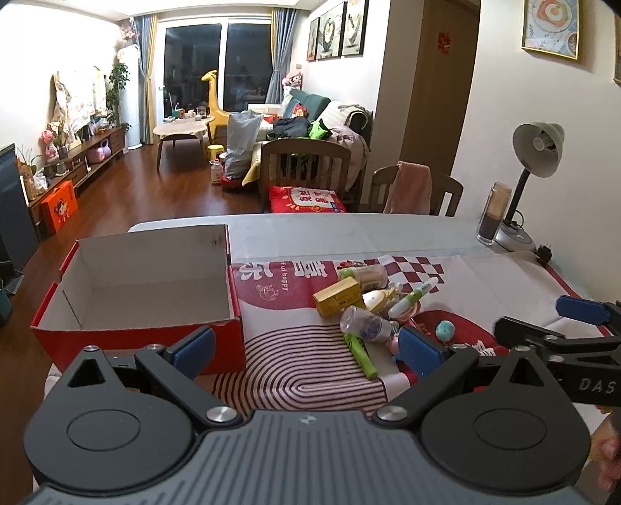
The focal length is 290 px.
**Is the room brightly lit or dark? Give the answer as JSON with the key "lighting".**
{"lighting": "brightly lit"}

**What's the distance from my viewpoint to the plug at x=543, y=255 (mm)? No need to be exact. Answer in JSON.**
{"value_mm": 656}

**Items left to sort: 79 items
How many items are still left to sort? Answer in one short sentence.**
There are 79 items left to sort.

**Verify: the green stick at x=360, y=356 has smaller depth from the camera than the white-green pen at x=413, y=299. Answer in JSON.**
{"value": true}

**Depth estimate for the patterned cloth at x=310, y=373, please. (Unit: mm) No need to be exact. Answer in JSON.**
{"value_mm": 367}

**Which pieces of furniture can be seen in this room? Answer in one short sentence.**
There is a dining table, wooden chairs, a sofa, a small coffee table and a low cabinet along the wall.

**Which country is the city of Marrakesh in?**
Morocco

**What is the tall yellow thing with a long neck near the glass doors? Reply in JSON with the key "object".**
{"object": "giraffe figure"}

